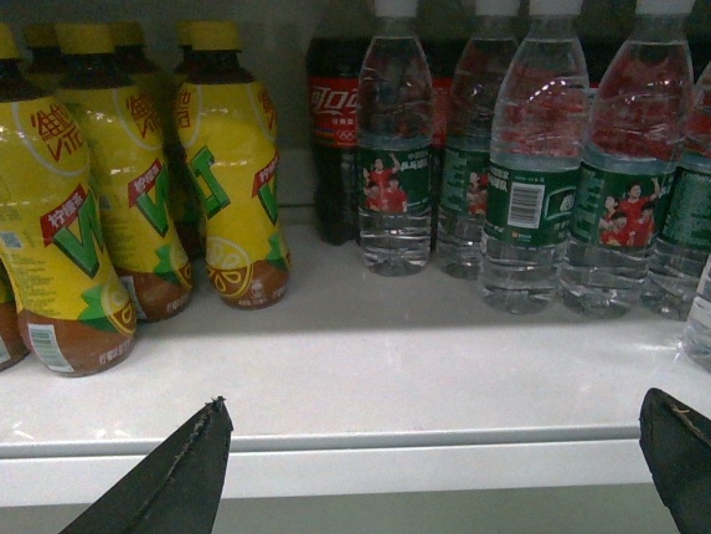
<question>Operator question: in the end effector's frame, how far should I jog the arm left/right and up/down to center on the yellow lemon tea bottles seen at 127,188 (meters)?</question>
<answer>0.177 to the left, 0.024 down</answer>
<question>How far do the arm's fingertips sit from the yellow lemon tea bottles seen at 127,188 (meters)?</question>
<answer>0.305</answer>
